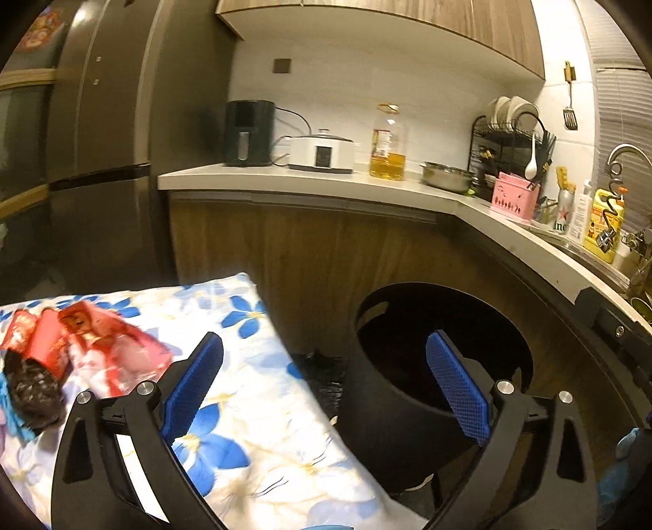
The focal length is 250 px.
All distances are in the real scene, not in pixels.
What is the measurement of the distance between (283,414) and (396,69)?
1.415m

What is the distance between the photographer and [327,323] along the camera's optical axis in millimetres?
915

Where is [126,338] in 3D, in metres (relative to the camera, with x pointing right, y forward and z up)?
(-0.180, 0.171, -0.066)

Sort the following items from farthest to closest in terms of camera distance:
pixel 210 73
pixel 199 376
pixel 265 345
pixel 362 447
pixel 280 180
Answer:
pixel 210 73
pixel 280 180
pixel 265 345
pixel 362 447
pixel 199 376

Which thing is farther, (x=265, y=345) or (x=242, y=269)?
(x=242, y=269)

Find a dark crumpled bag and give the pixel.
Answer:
(35, 387)

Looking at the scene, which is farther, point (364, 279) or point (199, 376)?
point (364, 279)

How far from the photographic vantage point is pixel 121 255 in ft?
2.200

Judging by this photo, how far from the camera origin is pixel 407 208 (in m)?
0.725

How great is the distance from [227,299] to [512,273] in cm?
57.6

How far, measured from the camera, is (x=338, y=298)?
2.829ft

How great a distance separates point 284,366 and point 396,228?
1.932 feet

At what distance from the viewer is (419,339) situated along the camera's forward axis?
0.366 meters

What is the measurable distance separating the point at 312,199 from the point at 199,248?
0.431m

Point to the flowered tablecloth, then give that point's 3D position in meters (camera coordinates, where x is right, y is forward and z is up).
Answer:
[265, 428], at (-0.056, 0.201, -0.156)

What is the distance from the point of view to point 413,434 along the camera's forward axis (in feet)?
0.570

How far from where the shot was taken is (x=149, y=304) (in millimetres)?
346

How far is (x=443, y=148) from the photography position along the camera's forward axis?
43.70 inches

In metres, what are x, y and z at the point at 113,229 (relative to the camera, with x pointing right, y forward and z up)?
(-0.722, 0.630, 0.128)
